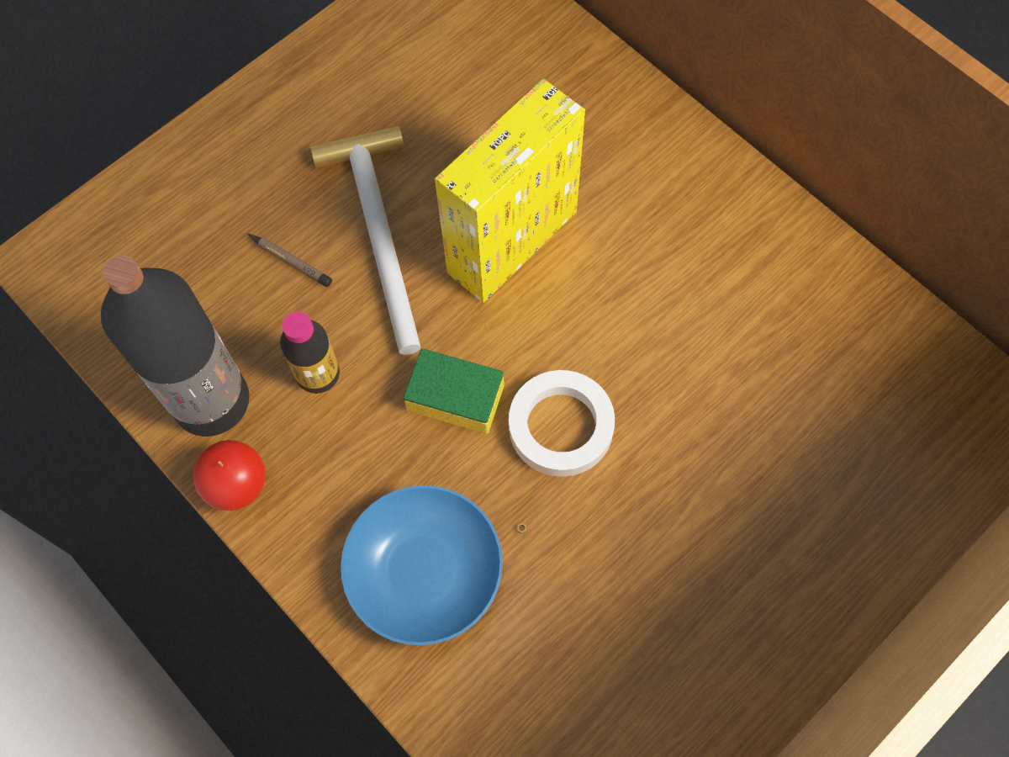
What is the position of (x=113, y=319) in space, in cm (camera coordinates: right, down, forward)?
(-35.5, -5.4, 104.5)

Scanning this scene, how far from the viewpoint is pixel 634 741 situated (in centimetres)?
114.7

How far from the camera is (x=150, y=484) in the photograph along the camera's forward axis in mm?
2137

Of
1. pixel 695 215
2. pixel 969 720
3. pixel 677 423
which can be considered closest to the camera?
pixel 677 423

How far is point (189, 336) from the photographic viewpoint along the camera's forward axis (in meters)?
1.08

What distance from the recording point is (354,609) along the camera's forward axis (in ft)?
3.82

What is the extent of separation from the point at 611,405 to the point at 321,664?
0.99m

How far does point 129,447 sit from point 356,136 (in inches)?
40.37

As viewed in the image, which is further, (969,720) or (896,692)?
(969,720)

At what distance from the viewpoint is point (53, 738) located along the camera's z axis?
1087 millimetres

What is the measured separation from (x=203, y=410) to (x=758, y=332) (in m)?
0.62

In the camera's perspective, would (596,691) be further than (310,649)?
No

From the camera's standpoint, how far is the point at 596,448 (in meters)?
1.24

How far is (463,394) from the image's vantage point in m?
1.25

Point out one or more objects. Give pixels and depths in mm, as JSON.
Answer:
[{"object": "bottle", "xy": [172, 346], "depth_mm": 1069}, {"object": "box", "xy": [511, 189], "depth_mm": 1174}]

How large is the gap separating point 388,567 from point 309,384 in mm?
221

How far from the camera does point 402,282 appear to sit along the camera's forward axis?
52.11 inches

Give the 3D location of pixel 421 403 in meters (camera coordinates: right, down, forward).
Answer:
(-0.090, 0.027, 1.244)
